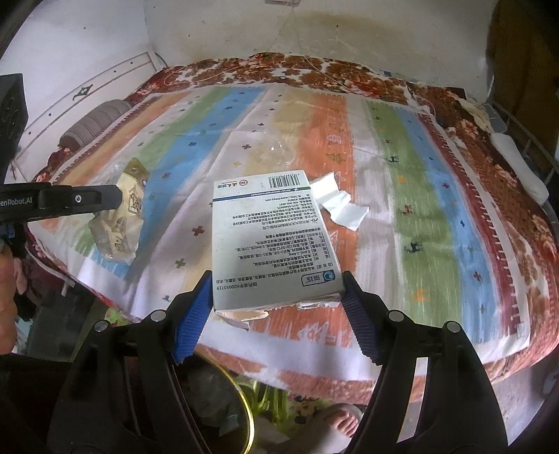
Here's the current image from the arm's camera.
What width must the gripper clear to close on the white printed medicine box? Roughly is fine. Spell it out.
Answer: seven centimetres
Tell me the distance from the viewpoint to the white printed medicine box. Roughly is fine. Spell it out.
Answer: twelve centimetres
